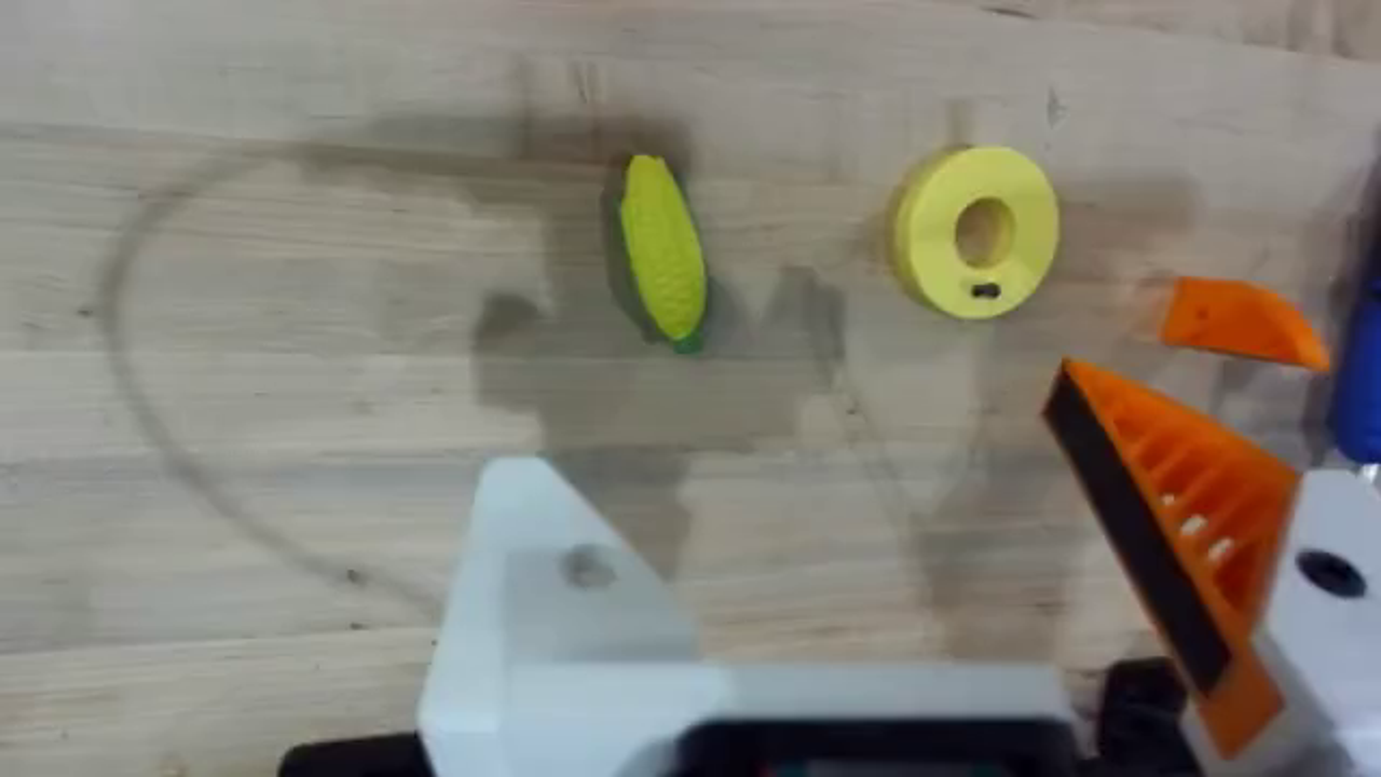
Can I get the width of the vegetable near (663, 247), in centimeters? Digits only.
3.2

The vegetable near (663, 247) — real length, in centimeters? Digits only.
9.2

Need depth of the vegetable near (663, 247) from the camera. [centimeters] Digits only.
36.2

